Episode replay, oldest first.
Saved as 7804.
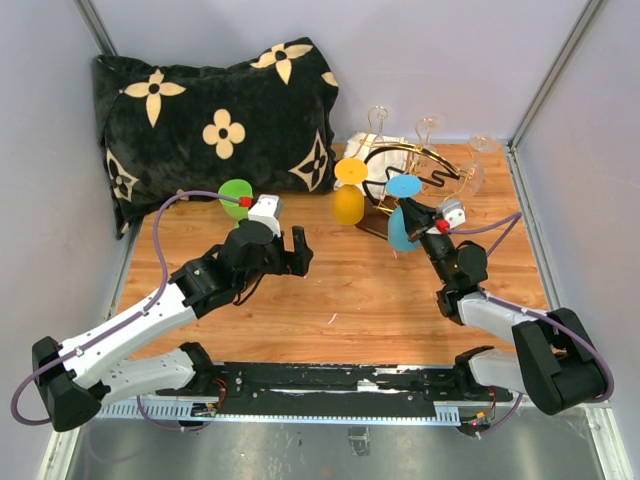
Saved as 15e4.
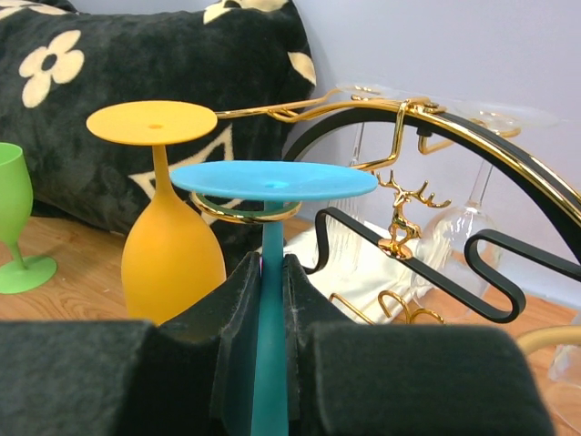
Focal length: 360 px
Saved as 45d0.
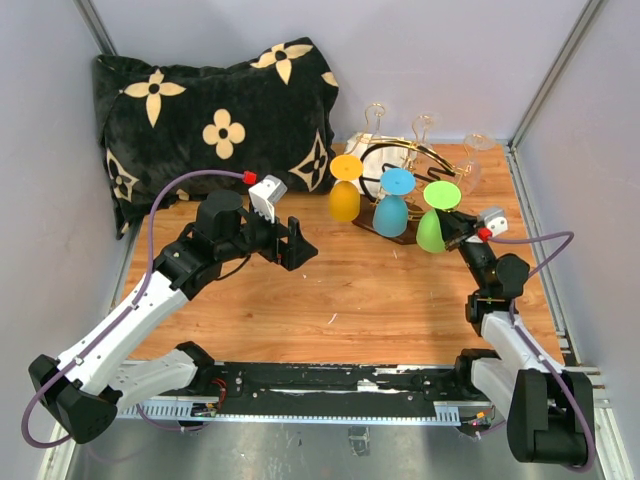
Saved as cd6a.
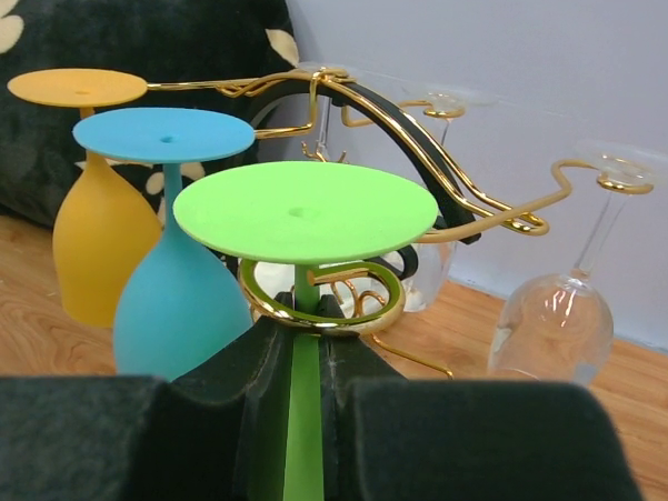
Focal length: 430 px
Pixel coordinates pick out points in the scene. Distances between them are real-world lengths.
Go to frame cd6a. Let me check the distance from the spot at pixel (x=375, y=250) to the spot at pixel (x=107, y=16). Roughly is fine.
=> As the crow flies, the spot at pixel (x=375, y=250) to the spot at pixel (x=107, y=16) is 493 millimetres.
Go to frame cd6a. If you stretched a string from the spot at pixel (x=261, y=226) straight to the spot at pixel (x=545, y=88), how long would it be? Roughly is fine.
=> The 3D distance between the spot at pixel (x=261, y=226) and the spot at pixel (x=545, y=88) comes to 490 millimetres.
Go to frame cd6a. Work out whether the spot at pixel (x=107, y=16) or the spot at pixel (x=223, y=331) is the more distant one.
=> Of the spot at pixel (x=107, y=16) and the spot at pixel (x=223, y=331), the one farther from the camera is the spot at pixel (x=107, y=16).
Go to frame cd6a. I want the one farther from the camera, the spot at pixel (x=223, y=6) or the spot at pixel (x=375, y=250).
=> Comparing the spot at pixel (x=375, y=250) and the spot at pixel (x=223, y=6), the more distant object is the spot at pixel (x=223, y=6).
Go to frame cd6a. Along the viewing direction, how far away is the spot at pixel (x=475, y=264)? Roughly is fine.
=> The camera is separated from the spot at pixel (x=475, y=264) by 620 millimetres.
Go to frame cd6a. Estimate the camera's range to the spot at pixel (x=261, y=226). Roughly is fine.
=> The camera sees the spot at pixel (x=261, y=226) at a depth of 108 millimetres.
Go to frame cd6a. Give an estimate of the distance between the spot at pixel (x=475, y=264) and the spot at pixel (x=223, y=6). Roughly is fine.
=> A string stretched from the spot at pixel (x=475, y=264) to the spot at pixel (x=223, y=6) would measure 462 millimetres.
